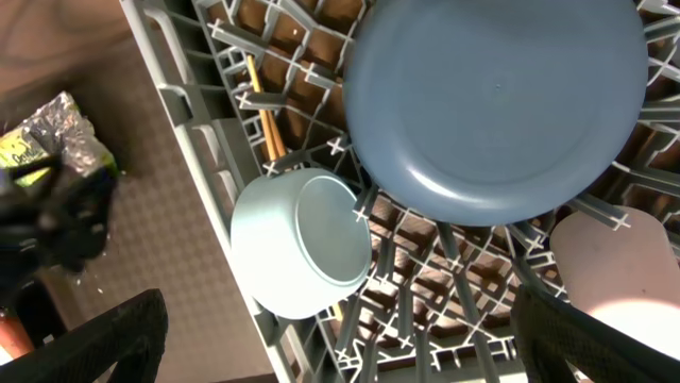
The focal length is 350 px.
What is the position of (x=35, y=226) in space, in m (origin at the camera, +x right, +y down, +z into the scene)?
(-0.239, 0.029, 0.271)

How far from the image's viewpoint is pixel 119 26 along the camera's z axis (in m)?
0.354

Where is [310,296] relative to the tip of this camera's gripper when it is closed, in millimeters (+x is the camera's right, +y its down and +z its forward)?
(-18, 38, 140)

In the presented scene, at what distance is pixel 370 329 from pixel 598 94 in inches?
11.17

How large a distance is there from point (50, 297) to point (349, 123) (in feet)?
1.545

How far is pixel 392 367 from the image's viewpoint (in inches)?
14.73

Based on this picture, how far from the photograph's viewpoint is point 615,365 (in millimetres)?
61

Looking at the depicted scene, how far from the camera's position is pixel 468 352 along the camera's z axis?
1.135 ft

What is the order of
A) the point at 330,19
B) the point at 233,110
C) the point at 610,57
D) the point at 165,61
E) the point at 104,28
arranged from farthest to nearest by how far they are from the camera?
the point at 104,28
the point at 233,110
the point at 330,19
the point at 165,61
the point at 610,57

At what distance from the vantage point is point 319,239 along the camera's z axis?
0.767 ft

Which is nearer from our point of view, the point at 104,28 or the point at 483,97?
the point at 483,97

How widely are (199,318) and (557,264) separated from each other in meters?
0.378

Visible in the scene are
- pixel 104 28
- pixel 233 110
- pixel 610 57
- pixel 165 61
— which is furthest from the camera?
pixel 104 28

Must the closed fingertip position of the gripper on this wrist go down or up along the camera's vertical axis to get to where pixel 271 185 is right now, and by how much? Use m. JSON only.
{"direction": "up", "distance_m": 0.038}

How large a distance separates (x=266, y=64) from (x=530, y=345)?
309 millimetres

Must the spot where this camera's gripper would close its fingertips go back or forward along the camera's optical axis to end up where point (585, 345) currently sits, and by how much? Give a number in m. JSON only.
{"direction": "back", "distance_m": 0.027}

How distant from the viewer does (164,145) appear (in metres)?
0.369

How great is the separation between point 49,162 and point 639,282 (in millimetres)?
498

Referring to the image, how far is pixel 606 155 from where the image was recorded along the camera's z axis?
0.216 m

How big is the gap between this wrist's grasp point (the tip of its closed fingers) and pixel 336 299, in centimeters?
15.4

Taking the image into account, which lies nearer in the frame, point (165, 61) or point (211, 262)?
point (165, 61)

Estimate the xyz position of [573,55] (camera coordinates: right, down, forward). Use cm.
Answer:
(13.7, -7.8, 19.8)

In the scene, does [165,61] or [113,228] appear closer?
[165,61]

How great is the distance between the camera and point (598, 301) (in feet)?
0.707

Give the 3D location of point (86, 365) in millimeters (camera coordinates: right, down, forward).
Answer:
(-49, 34, 67)

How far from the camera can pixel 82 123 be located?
1.236 ft

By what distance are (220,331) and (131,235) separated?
0.505 ft
